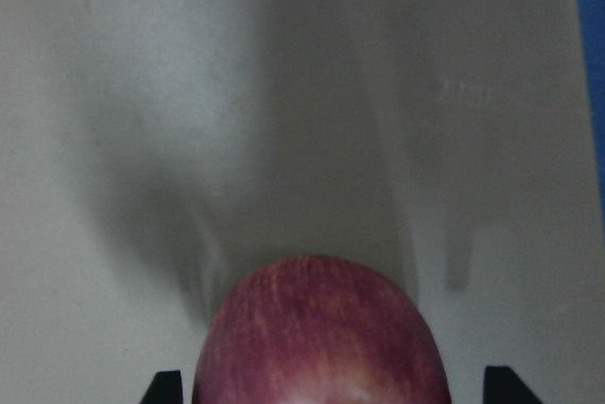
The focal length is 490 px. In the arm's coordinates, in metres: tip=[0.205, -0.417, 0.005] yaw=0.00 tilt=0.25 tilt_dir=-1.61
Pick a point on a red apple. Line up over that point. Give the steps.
Red apple: at (321, 365)
Spot straight below the gripper: (327, 350)
Gap right in the picture ≈ -0.004 m
Gap up in the picture ≈ 0.033 m, ignoring height (the point only appears below the landing spot because of the viewpoint)
Picture right, in the arm's axes = (cos(yaw), sin(yaw)) = (cos(0.00), sin(0.00)) = (1.000, 0.000)
Picture up, in the arm's axes = (-sin(yaw), cos(yaw)) = (0.000, 1.000)
Move = gap right * picture right + gap up * picture up = -0.004 * (1.000, 0.000) + 0.033 * (0.000, 1.000) = (-0.004, 0.033) m
Target = tip + move = (0.205, -0.417) + (-0.004, 0.033) = (0.201, -0.384) m
Length of the move = sqrt((-0.004)^2 + 0.033^2) = 0.033 m
Lined up already (within 0.02 m)? 0.033 >= 0.02, so no
